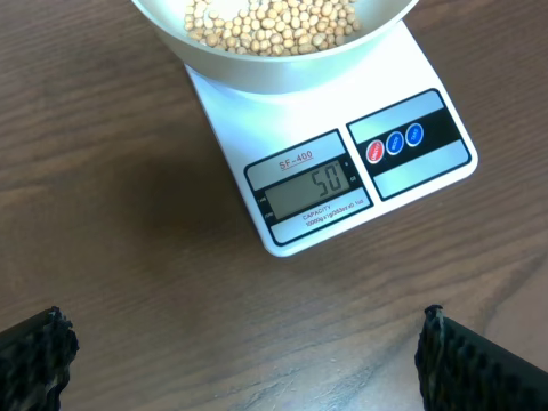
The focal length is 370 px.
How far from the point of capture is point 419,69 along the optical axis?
254mm

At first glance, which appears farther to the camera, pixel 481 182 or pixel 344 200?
pixel 481 182

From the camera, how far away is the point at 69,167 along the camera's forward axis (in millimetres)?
251

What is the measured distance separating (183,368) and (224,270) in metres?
0.065

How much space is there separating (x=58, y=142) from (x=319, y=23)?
197 mm

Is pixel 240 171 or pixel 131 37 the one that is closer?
pixel 240 171

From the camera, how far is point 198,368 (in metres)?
0.225

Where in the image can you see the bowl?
[273, 51]

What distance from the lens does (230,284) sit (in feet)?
0.779

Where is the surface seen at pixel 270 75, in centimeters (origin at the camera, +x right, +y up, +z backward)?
(-0.2, 6.3, -18.0)

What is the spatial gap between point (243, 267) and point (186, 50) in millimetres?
134

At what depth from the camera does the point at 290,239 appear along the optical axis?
0.756 ft

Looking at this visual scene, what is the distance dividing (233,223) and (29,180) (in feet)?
0.485

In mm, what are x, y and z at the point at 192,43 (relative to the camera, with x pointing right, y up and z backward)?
(-37, 73, -165)

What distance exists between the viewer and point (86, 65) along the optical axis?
0.270m

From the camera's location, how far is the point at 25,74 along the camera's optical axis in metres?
0.267

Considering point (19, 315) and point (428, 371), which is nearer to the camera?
point (428, 371)

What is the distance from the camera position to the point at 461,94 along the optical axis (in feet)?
0.908
